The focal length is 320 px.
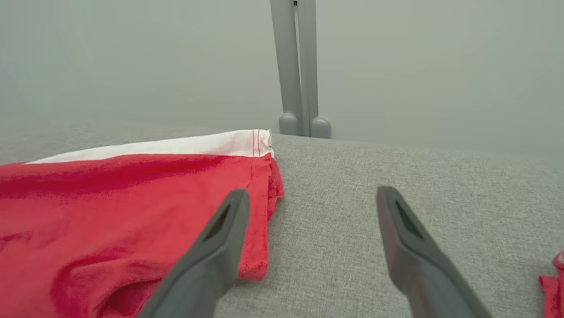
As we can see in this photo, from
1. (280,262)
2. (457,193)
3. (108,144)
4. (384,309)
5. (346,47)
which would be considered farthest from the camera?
(346,47)

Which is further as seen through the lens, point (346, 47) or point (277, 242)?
point (346, 47)

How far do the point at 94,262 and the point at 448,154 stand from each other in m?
0.293

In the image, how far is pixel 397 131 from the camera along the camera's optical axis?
0.591 metres

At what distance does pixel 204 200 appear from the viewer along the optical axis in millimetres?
239

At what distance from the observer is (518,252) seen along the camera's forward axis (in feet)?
0.637

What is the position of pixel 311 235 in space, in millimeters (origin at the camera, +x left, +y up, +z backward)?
(-21, -53, -221)

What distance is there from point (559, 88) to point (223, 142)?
51.4 cm

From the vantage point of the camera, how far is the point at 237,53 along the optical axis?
0.619m

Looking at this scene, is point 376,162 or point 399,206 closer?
point 399,206

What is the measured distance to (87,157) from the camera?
0.263 meters

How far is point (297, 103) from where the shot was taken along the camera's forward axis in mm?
637

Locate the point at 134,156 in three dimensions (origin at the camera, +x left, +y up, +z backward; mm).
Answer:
(116, 2, -263)

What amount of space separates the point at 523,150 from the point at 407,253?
597 millimetres

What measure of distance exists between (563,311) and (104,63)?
2.765 feet

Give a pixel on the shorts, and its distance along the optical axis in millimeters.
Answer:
[47,231], 214 millimeters

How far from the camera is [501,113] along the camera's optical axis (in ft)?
1.674

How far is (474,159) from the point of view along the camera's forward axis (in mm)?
286
